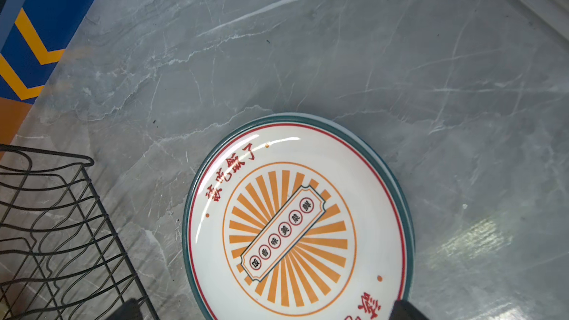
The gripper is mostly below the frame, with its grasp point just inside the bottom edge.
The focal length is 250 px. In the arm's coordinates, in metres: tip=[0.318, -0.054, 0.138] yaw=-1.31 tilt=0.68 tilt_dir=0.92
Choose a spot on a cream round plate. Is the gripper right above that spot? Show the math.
Cream round plate: at (298, 231)
Going straight down, the gripper lands at: (324, 252)
Offset right in the image ≈ -0.019 m
Offset up in the image ≈ 0.012 m
Image right, in the arm's axes = (cos(yaw), sin(yaw)) = (cos(-1.31), sin(-1.31)) = (0.258, -0.966)
Image up, in the arm's axes = (-sin(yaw), cos(yaw)) = (0.966, 0.258)
Move = offset right × image right + offset up × image up = -0.019 × (0.258, -0.966) + 0.012 × (0.966, 0.258) = (0.007, 0.021) m
Target = tip + move = (0.318, -0.054) + (0.007, 0.021) = (0.325, -0.033) m
Length of the move = √(0.007² + 0.021²) = 0.022 m
Lined up (within 0.02 m)? 0.022 ≥ 0.02, so no
